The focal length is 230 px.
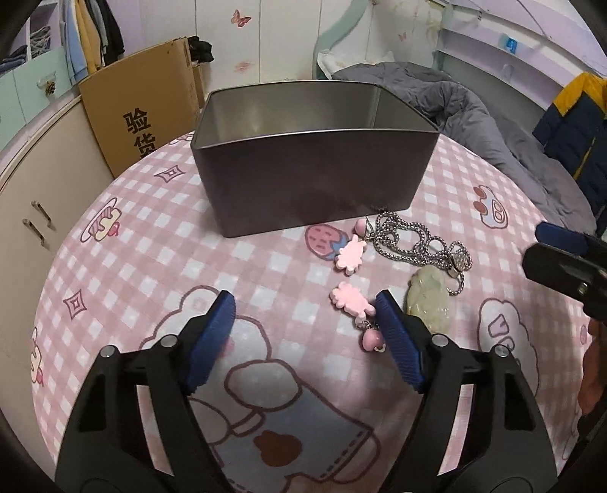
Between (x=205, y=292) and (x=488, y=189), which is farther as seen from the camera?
(x=488, y=189)

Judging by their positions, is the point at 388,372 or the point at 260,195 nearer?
the point at 388,372

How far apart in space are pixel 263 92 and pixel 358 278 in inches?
6.03

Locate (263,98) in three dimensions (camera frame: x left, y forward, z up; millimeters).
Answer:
(34, 162, 108)

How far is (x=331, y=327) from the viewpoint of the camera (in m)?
0.114

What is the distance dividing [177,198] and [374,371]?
18.1cm

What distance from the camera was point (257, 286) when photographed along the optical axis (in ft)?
0.418

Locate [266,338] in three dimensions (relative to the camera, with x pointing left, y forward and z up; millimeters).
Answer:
(20, 109, -53)

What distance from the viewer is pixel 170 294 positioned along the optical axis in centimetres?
12.0

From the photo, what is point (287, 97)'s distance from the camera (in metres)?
0.166

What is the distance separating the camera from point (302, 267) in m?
0.136

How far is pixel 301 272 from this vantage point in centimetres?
13.4

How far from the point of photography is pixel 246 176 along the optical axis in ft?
0.371

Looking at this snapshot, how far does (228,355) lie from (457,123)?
3.459ft

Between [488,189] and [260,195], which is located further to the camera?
[488,189]

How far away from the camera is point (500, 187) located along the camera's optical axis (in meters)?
0.203

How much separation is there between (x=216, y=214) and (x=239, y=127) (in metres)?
0.091

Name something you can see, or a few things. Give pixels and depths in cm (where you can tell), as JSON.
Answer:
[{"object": "silver chain", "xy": [410, 242]}, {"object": "cardboard box", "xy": [140, 113], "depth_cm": 64.0}, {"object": "pale green jade pendant", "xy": [428, 299], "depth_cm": 11.6}, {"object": "pink checked cloth", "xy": [151, 247], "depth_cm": 13.9}, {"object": "pink charm strand", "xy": [349, 301]}, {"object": "dark grey tin box", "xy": [311, 182], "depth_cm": 12.7}]
